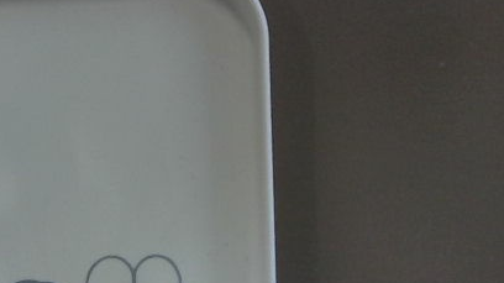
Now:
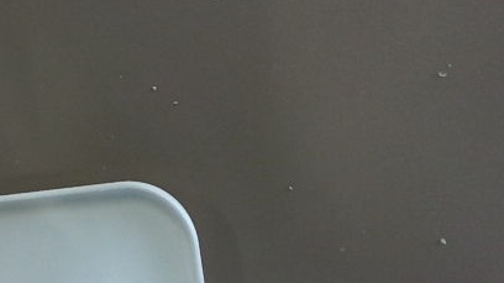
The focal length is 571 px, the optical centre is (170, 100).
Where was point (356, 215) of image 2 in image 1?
[462, 25]
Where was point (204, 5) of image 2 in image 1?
out of view
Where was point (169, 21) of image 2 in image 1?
out of view
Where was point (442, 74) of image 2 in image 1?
out of view
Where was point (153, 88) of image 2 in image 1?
out of view
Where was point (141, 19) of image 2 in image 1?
out of view
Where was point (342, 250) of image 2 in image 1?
[440, 67]
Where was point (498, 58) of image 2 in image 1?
out of view
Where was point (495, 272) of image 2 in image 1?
out of view
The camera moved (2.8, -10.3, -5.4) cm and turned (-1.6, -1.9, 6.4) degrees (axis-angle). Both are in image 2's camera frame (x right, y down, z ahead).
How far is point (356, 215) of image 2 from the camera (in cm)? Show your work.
Match in image 1: (462, 25)
Lens distortion: small
Without the rotation = (462, 25) rotated by (1.6, 1.9, -6.4) degrees = (476, -27)
Disparity in y = -27 - 215 = -242 px
Pixels from centre = -27 - 100 = -127 px
Depth = (focal length * move down - pixels from centre * move ahead) / disparity = (571 * (-10.3) - (-127) * (-5.4)) / (-242) = (-5881.3 - 685.8) / (-242) = -6567.1 / (-242) = 27.1 cm
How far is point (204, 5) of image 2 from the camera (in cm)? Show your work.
Match in image 1: out of view, so can't triangulate
Depth by eye: about 28.1 cm
